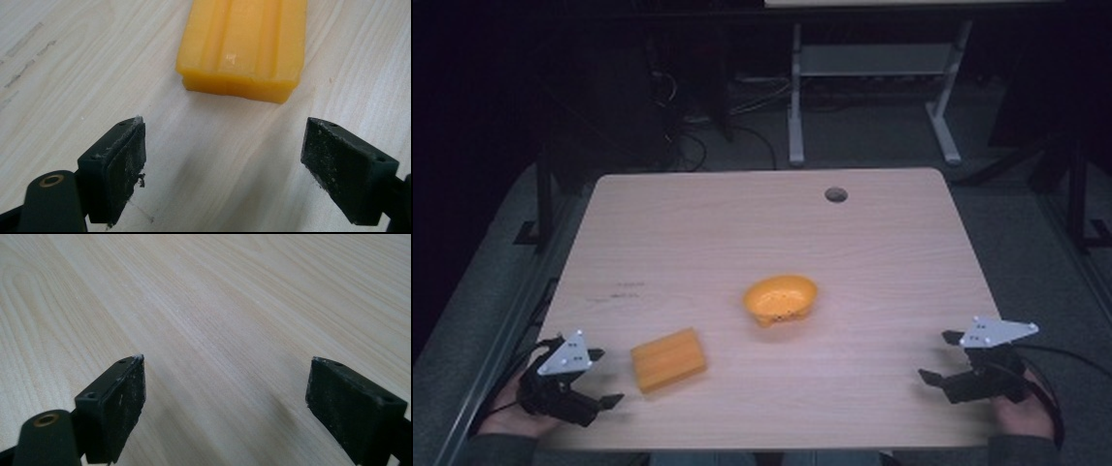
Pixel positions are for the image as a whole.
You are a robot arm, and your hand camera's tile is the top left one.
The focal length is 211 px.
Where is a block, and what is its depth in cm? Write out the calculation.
Pixel: (242, 45)
Edge pixels: (179, 47), (305, 52)
Size in pixels = √((305 - 179)² + (52 - 47)²) = 126 px
Actual size ≈ 7.1 cm
Distance from the camera = focal length × actual size / size in pixels = 211 × 7.1 / 126 = 11.9 cm
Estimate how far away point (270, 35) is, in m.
0.121
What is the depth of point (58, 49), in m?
0.173
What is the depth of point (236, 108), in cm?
14.1
